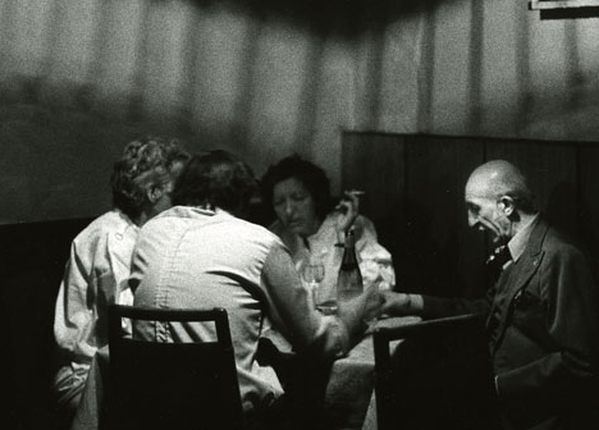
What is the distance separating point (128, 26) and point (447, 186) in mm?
1706

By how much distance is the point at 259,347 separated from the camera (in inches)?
136

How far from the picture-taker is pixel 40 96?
5095mm

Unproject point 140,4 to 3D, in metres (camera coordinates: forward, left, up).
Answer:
(5.50, 0.77, 1.02)

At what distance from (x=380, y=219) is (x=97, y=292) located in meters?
2.14

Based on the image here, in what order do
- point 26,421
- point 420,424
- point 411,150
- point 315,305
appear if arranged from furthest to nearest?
1. point 411,150
2. point 26,421
3. point 315,305
4. point 420,424

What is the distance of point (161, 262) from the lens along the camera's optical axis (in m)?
3.17

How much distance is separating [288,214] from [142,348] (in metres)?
1.76

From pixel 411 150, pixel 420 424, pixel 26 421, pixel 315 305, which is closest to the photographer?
pixel 420 424

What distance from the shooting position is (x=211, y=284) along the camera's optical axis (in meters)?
3.13

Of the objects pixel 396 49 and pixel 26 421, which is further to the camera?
pixel 396 49

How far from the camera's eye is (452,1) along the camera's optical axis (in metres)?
5.41

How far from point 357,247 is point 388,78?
62.3 inches

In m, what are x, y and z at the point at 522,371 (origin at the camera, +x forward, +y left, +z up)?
(3.41, -0.68, -0.47)

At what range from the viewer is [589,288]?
3.44m

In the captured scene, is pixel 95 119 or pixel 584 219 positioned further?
pixel 95 119

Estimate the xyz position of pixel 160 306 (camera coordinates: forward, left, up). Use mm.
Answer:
(3144, 386, -255)

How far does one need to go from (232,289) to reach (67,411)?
1.07m

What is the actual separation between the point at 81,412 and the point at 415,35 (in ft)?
9.71

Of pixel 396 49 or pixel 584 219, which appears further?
pixel 396 49

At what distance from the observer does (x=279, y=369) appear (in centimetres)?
342

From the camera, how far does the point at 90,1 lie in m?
5.30

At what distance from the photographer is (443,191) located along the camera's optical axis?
5.27m
